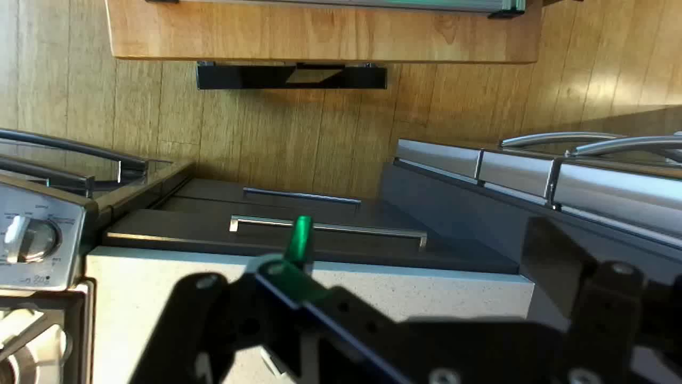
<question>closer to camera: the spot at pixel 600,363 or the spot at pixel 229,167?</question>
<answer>the spot at pixel 600,363</answer>
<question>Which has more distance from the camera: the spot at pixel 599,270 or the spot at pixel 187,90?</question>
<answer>the spot at pixel 187,90</answer>
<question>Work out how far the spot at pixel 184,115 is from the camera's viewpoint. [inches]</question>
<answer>55.8 inches</answer>
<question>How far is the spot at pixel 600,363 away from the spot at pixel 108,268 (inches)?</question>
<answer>23.0 inches</answer>
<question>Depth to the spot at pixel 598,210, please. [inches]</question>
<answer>23.1 inches</answer>
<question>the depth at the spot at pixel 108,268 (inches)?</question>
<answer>20.7 inches</answer>
